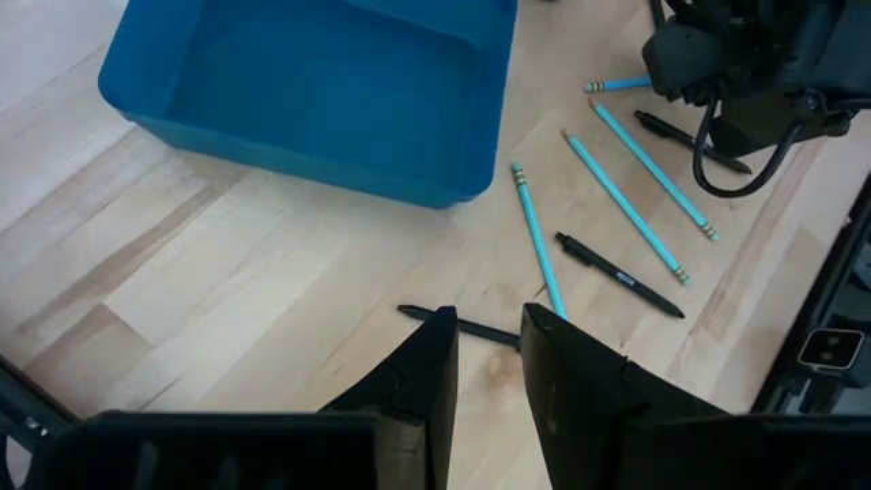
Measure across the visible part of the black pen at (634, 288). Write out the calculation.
Actual size ≈ 14.2 cm
Opposite edges: (555, 236), (680, 318)
Apparent size = √((680 − 555)² + (318 − 236)²) = 149 px
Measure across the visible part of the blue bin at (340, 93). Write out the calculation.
Actual size ≈ 26.6 cm
Opposite edges: (110, 104), (501, 104)
Apparent size = 501 − 110 = 391 px
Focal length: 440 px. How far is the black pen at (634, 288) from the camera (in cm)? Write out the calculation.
Distance = focal length × actual size / apparent size = 440 × 14.2 / 149 = 41.9 cm
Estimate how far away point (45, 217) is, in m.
0.300
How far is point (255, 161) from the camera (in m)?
0.321
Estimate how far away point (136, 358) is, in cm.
29.8
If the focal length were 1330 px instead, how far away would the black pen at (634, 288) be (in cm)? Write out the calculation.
Distance = focal length × actual size / apparent size = 1330 × 14.2 / 149 = 126.8 cm
